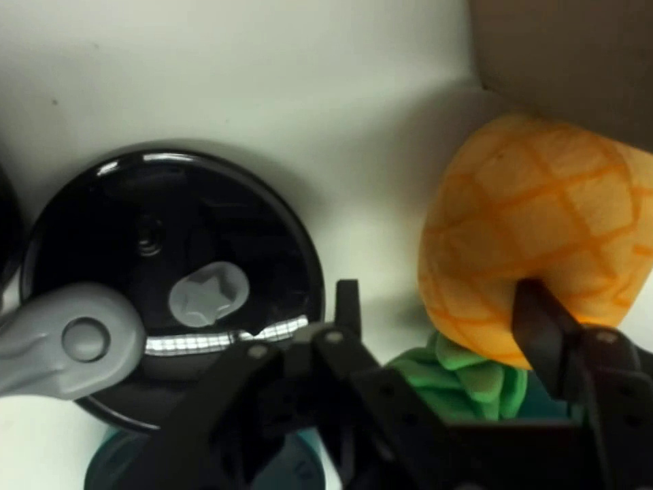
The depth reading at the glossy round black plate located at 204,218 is 19.2 centimetres.
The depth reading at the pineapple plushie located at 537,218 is 14.8 centimetres.
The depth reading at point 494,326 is 16.4 centimetres.
